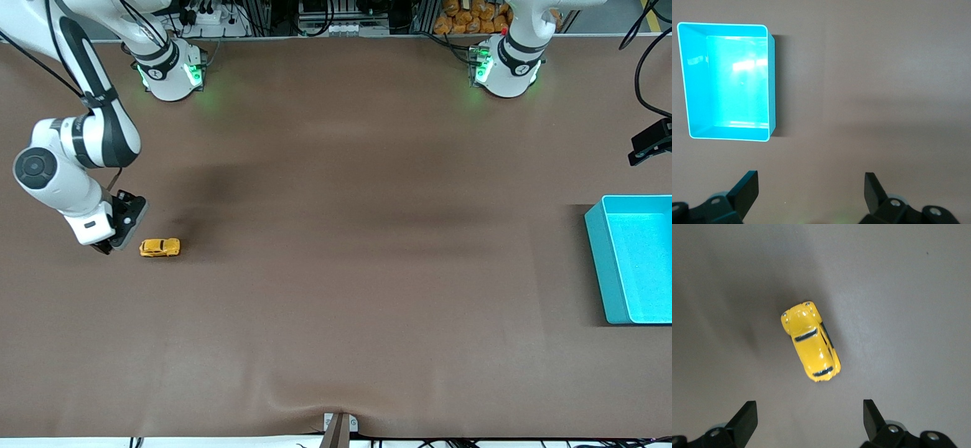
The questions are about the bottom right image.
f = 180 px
Q: distance between pixel (725, 323) and the car at (810, 341)? (in inches) Number only.

4.6

How far from the camera would you say the car at (810, 341) is? (in inches) Number only.

7.8

Distance of pixel (925, 275) from camera < 13 inches? Write 1 for yes and 0 for no.

1

